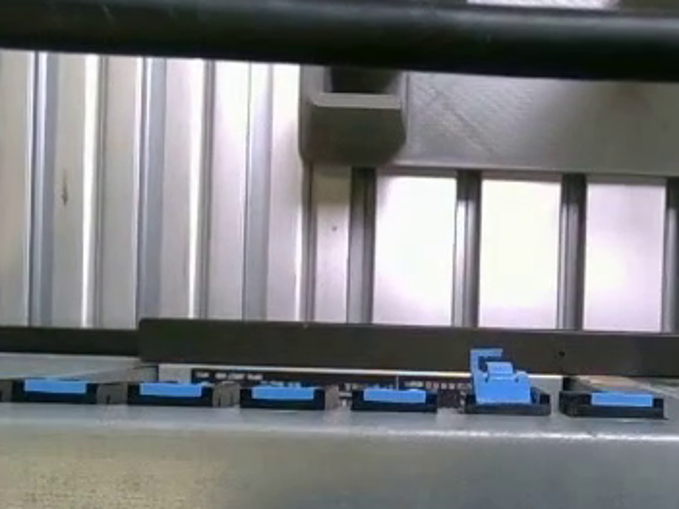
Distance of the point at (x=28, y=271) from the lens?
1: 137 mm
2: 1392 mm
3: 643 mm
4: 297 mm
4: 297 mm
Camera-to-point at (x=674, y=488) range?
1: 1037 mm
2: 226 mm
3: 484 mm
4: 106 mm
4: 106 mm
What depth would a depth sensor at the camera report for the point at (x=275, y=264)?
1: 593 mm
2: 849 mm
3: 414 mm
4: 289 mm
4: 289 mm
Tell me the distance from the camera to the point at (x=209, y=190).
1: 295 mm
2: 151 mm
1: 295 mm
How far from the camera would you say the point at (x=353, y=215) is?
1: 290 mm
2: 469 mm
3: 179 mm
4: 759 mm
1: 290 mm
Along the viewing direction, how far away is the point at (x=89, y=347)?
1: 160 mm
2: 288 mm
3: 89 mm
2: 288 mm
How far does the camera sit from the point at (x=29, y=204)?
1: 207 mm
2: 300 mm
2: 300 mm
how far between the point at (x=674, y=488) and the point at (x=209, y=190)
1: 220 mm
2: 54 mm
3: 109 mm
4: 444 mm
1: 220 mm
